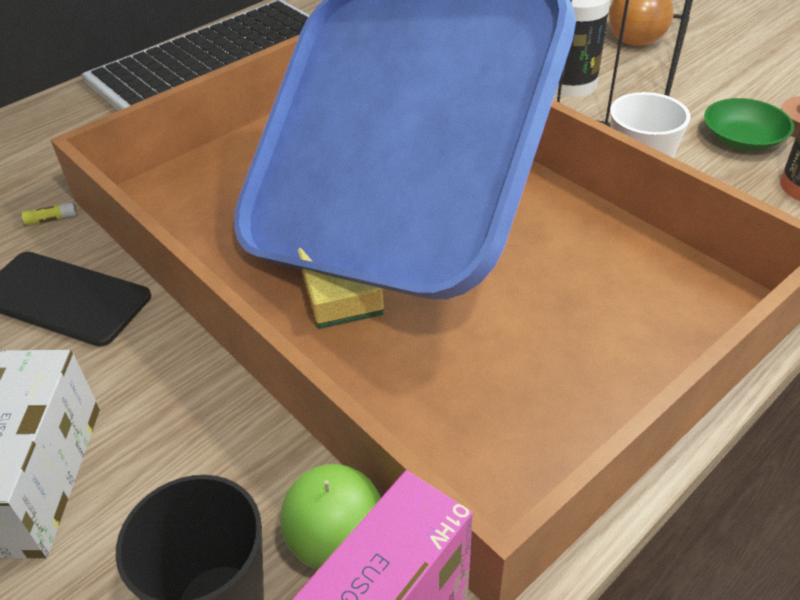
Q1. Assess if the bowl near (x=748, y=123) is at a larger distance from the camera than the phone near (x=69, y=298).
A1. yes

Q2. is the tray near (x=404, y=140) closer than 40 cm to the camera
A2. no

Q3. How much farther than the spot at pixel (x=156, y=174) is the keyboard near (x=194, y=54) from the camera in cm? A rough figure will do. Tell me briefly.
A3. Around 16 cm, I think.

Q4. Pick the nearer of the spot at pixel (x=467, y=366) and the spot at pixel (x=119, y=175). Answer in a sentence.
A4. It looks like the spot at pixel (x=467, y=366) is nearer.

Q5. If I'm looking through this camera, how far away is the spot at pixel (x=614, y=0) in cm? A rough figure will do. Tell me briefly.
A5. 101 cm from the camera.

Q6. What's the z-distance of the spot at pixel (x=488, y=313) from the camera in cm? A rough figure will do. Tell me briefly.
A6. Roughly 70 cm from the viewpoint.

Q7. How far is the spot at pixel (x=575, y=273) from me, looking through this camera in cm? A rough figure will do. Tell me briefly.
A7. 73 cm.

Q8. Please report the distance between the lens and the spot at pixel (x=326, y=262). Use cm. A rough figure will do. Tell me briefly.
A8. About 70 cm.

